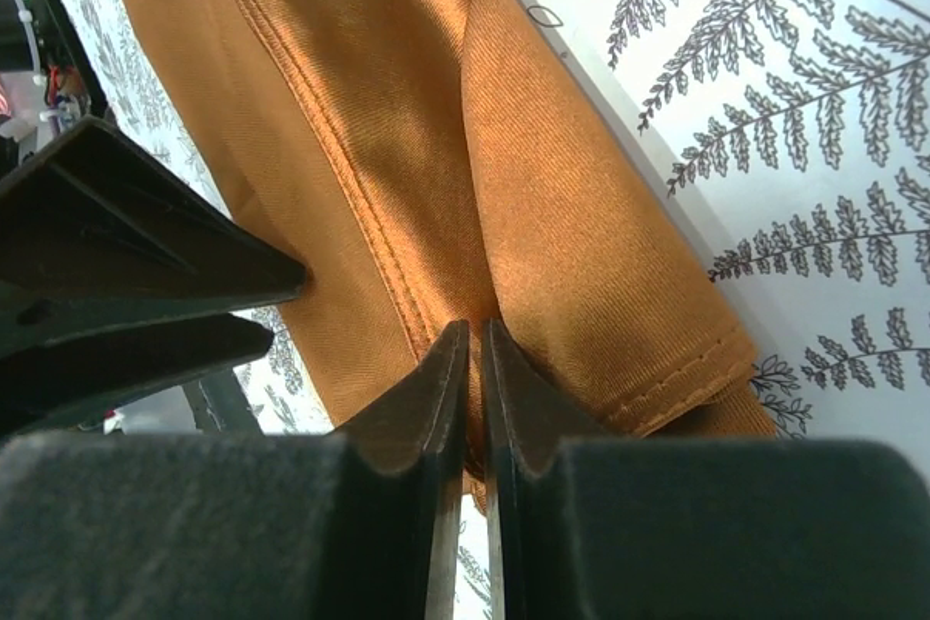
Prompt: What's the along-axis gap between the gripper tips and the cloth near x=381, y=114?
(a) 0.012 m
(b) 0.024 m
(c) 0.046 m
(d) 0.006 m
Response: c

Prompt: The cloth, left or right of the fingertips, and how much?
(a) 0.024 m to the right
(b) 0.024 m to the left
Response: b

